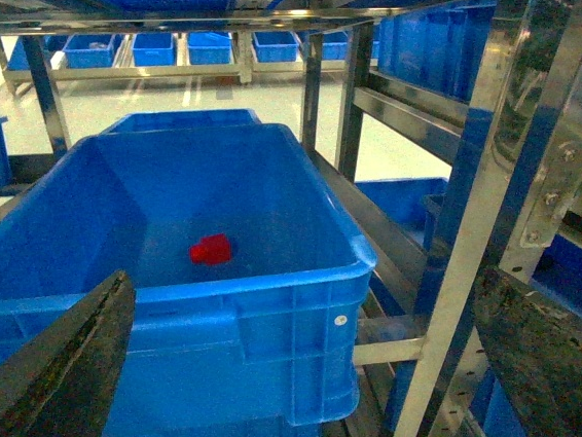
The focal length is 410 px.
| required vertical end effector shift to the blue bin seen at 263,321, wrist frame | down: 6 inches |
| camera range to the blue bin seen at 263,321 | 12 inches |
| the blue bin seen at 263,321 L/R of the gripper | left |
